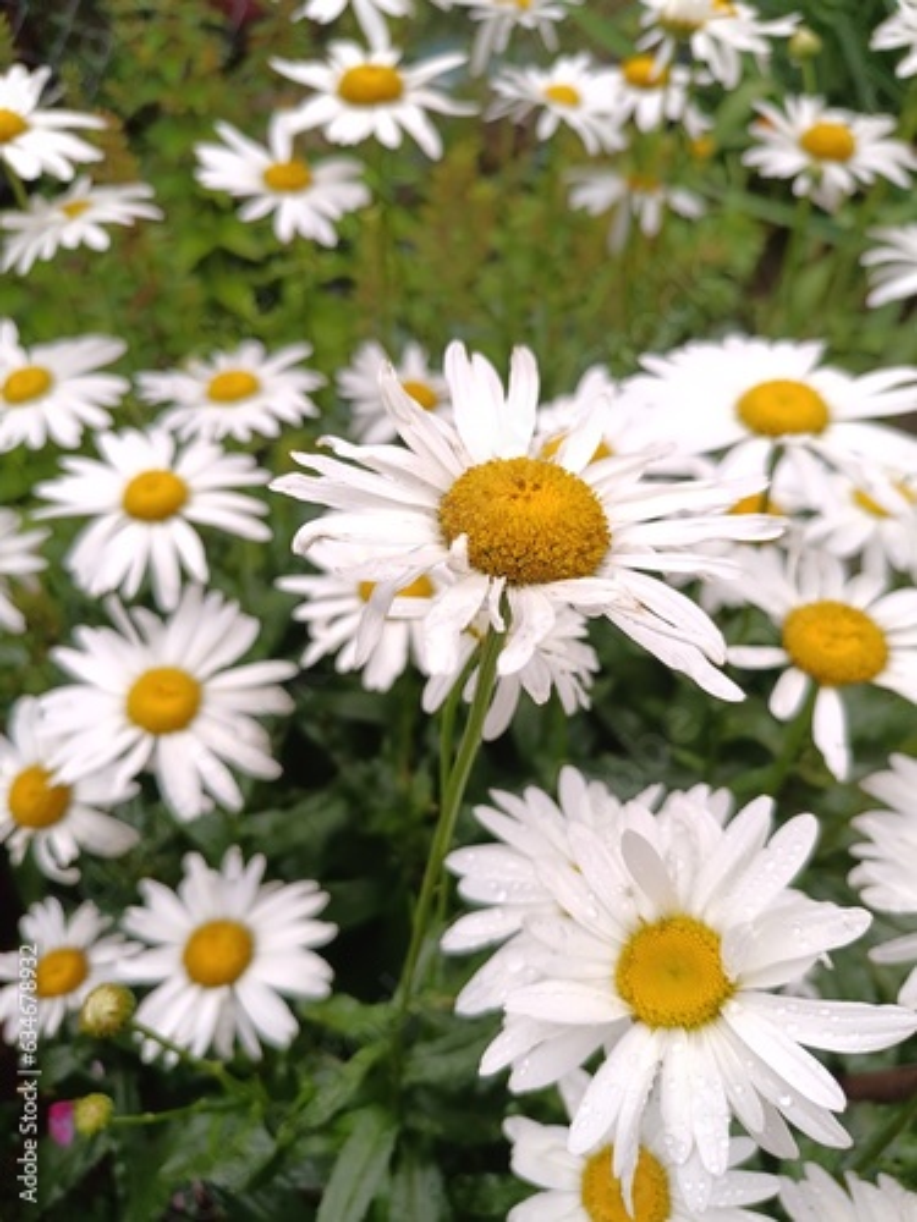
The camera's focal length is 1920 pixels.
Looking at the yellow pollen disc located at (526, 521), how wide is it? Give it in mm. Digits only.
24

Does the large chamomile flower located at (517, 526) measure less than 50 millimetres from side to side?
No

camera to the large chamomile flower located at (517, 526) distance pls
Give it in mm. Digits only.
267

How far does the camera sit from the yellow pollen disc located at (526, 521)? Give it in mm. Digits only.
267

